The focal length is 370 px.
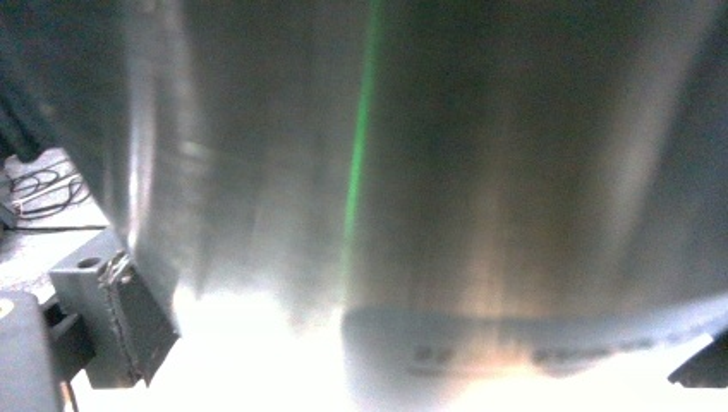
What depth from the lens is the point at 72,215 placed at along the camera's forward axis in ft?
4.593

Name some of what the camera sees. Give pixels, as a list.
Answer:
- canister (447, 172)
